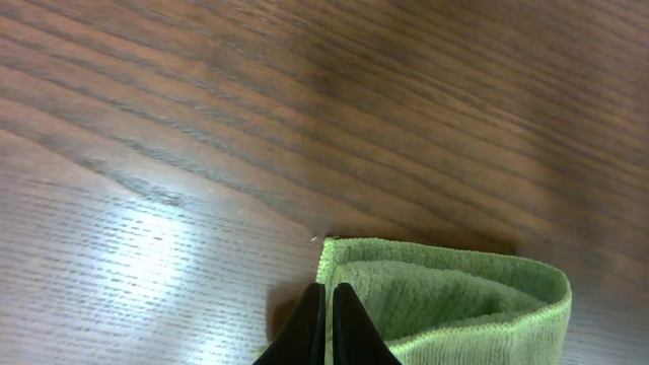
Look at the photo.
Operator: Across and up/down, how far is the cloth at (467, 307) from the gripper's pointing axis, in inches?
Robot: The gripper should go 3.0 inches to the right and 2.6 inches down.
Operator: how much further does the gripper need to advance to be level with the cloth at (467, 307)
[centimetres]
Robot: Roughly 5.9 centimetres ahead of the tips.
